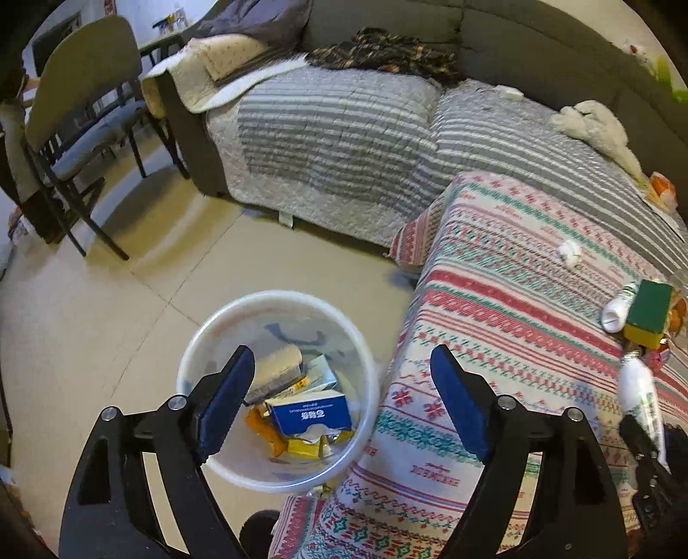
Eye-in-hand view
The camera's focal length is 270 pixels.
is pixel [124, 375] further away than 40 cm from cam yes
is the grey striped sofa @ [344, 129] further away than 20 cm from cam yes
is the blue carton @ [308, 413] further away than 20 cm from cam yes
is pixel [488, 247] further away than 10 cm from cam yes
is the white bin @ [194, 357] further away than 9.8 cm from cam yes
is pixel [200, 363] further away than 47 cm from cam no
